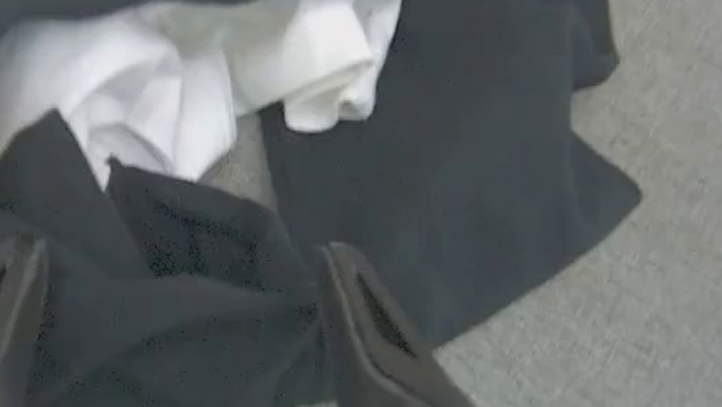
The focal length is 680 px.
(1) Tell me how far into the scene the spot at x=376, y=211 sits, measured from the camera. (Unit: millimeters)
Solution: About 181 millimetres from the camera.
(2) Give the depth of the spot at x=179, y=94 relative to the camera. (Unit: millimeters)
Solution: 157 millimetres, roughly.
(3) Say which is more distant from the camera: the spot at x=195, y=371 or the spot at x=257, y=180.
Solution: That's the spot at x=257, y=180.
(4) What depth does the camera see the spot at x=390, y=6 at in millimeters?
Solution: 193 millimetres from the camera.
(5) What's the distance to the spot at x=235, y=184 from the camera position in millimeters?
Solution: Maybe 184 millimetres.
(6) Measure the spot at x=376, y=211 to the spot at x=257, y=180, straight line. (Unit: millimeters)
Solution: Close to 32 millimetres.
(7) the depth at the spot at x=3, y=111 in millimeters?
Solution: The camera is 125 millimetres from the spot at x=3, y=111.
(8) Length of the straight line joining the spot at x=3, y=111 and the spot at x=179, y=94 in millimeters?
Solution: 44 millimetres or so.
